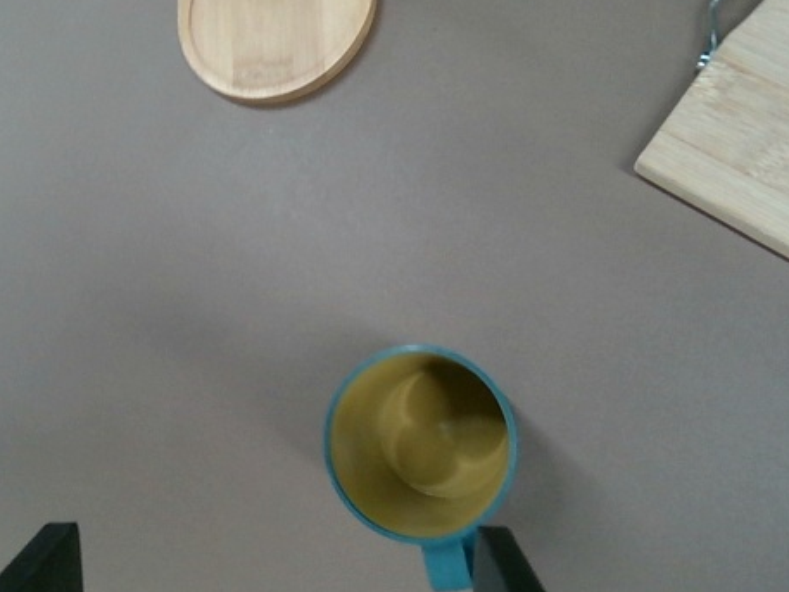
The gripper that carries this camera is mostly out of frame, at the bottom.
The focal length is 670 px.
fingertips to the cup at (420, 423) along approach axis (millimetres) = 211
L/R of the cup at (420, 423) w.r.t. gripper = right
